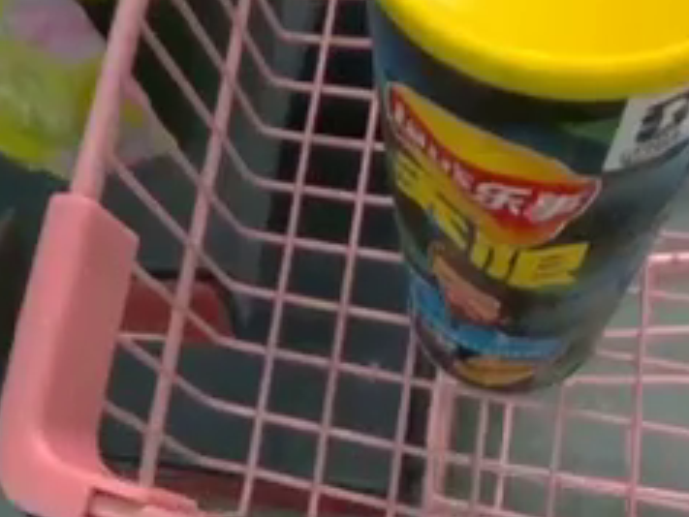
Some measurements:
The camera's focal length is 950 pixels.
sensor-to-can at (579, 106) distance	5.2 inches
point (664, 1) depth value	4.9 inches
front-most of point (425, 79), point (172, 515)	point (425, 79)
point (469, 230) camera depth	7.5 inches
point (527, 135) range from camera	5.7 inches
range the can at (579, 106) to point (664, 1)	0.7 inches
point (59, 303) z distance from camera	8.5 inches
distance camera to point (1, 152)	19.4 inches
